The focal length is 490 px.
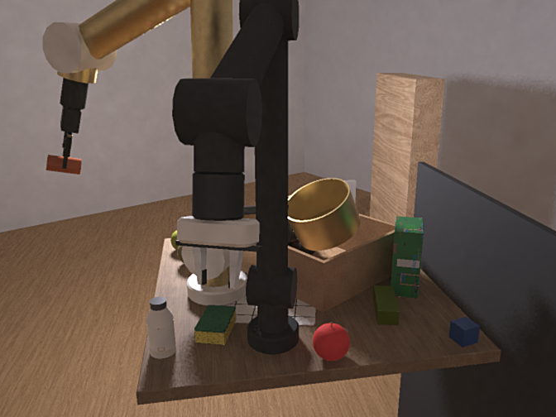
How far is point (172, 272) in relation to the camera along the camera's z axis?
4.163 ft

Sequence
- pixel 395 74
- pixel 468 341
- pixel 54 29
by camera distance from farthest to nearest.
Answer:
pixel 395 74 > pixel 54 29 > pixel 468 341

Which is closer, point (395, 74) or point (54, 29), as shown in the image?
point (54, 29)

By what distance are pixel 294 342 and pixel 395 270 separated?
317mm

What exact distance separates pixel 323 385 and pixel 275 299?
143.5 cm

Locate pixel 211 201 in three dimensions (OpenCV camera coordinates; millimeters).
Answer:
(-75, -8, 551)

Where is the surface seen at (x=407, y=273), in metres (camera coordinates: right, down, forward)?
(0.296, 0.149, 1.106)

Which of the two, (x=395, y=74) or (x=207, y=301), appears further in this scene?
(x=395, y=74)

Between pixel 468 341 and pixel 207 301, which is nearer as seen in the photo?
pixel 468 341

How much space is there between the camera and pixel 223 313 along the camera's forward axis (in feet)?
3.301

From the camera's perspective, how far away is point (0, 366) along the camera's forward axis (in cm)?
235.2

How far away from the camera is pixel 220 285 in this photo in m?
1.112

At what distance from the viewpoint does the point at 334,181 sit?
1.227m

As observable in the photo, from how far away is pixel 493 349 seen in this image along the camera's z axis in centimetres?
92.8

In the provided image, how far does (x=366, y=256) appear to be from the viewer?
113.4cm

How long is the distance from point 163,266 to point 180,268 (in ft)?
0.163

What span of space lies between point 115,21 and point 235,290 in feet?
2.055

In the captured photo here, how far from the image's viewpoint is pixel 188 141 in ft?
1.864

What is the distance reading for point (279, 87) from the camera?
0.806m

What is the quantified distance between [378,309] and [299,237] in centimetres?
27.7

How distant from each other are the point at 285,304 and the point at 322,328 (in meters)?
0.081

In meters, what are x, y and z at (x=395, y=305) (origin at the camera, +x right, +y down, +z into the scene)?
(0.250, 0.206, 1.027)

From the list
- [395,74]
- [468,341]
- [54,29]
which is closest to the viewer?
[468,341]
